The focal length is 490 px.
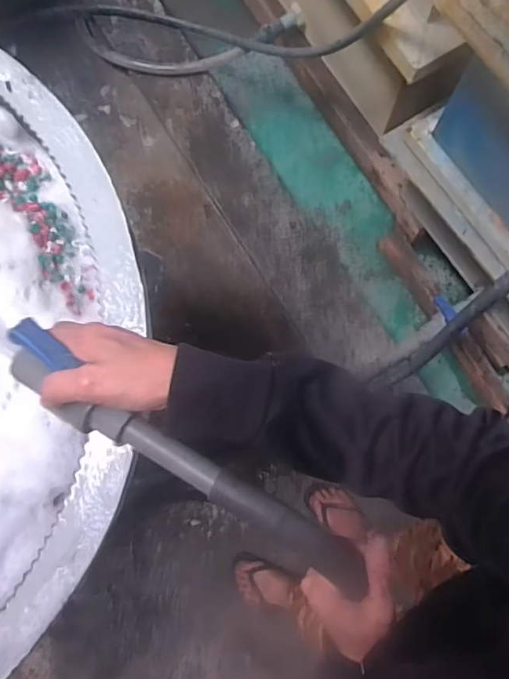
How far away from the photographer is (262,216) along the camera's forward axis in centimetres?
147.5

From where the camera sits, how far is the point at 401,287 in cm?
161.0

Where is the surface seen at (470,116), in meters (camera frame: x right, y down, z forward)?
(0.479, -0.494, 1.082)

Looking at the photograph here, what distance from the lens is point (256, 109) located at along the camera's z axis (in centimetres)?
174.6

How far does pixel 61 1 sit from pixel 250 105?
0.72 meters

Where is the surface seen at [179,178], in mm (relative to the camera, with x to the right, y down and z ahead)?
(-235, -509, 1554)

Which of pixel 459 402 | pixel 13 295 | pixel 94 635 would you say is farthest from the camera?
pixel 459 402

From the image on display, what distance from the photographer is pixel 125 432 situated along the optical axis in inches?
13.75

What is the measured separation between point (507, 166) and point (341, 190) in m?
0.70

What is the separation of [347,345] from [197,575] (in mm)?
743

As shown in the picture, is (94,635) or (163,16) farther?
(163,16)

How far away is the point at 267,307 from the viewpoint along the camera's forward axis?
1436mm

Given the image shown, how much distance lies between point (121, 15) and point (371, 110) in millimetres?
906

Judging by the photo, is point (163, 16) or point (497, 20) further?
point (163, 16)

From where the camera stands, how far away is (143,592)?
1.31 meters

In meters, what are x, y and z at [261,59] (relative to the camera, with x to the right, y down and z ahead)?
(0.027, -1.054, 1.844)

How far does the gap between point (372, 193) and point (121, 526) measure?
129.5 cm

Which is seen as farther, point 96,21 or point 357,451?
point 96,21

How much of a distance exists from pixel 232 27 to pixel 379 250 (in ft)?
3.60

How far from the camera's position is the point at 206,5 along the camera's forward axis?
190.8cm

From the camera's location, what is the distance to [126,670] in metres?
1.25

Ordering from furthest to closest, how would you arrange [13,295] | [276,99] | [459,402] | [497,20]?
[276,99], [459,402], [497,20], [13,295]

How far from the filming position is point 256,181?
58.59 inches
